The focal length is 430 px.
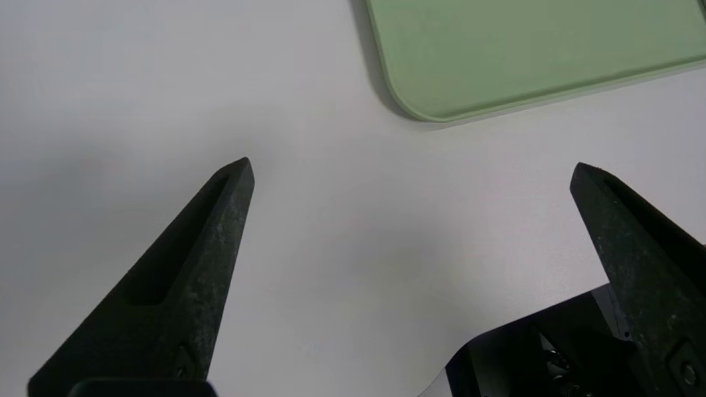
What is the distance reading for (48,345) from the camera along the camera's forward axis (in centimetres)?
22.7

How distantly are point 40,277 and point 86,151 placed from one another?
2.68 inches

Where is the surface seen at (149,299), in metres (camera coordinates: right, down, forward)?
(-0.037, 0.018, 0.080)

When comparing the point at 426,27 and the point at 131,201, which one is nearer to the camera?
the point at 131,201

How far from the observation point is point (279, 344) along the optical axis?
0.252 m

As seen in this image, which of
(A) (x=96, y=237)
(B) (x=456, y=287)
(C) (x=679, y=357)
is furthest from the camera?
(B) (x=456, y=287)

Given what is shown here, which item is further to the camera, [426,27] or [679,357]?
[426,27]

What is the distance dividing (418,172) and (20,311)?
0.741ft

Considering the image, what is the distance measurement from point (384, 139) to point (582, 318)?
264mm

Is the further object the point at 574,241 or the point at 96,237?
the point at 574,241

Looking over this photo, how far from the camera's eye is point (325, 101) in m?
0.258

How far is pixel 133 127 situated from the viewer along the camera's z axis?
0.773 feet

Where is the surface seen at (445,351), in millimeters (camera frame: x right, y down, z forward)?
(60, 99, 275)

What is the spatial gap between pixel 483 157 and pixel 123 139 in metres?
0.215

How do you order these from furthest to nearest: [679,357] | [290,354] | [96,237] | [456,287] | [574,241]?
[574,241]
[456,287]
[290,354]
[96,237]
[679,357]

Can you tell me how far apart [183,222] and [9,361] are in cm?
20.0

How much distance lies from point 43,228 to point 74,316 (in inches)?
1.88

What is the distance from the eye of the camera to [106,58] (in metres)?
0.233

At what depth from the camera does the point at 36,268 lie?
0.226 meters

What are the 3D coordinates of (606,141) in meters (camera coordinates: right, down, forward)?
(0.188, -0.042, 0.304)

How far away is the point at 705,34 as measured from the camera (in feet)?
1.059

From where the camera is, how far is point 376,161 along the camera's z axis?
10.45 inches

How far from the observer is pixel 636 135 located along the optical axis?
1.017ft
